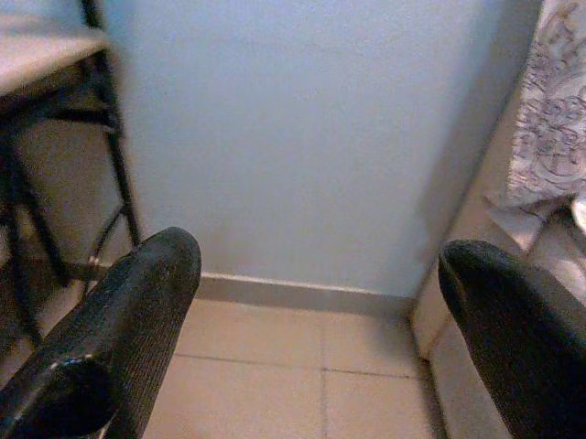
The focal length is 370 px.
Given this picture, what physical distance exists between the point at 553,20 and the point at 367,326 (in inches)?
30.26

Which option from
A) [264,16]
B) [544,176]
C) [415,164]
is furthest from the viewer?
[415,164]

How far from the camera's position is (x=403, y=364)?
35.91 inches

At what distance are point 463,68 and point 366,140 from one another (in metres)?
0.202

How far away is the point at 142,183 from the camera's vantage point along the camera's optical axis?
80.7cm

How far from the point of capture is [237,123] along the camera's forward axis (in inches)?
28.18

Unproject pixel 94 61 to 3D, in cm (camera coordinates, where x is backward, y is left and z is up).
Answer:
(-59.5, 31.8, 25.0)

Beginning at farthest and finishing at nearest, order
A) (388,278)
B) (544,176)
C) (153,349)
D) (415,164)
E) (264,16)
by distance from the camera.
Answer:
(388,278) > (415,164) > (264,16) > (544,176) > (153,349)

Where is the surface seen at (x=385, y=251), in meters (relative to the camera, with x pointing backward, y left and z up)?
(-0.868, -0.217, -0.084)

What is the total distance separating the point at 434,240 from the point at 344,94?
394 millimetres

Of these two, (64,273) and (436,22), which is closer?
(436,22)

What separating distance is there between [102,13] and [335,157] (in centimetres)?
47.4

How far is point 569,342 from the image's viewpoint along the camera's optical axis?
6.0 centimetres

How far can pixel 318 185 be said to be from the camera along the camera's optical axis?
0.784 m

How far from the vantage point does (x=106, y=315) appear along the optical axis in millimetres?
61

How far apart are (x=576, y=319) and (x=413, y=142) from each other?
691 millimetres

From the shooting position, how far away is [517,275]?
74 mm

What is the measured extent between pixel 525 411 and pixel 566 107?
1.786ft

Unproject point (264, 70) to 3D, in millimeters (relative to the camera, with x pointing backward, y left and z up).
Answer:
(-652, 49, 256)

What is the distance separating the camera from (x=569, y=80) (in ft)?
1.551

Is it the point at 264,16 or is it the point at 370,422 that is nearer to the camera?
the point at 264,16

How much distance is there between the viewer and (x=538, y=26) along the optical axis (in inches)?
19.32
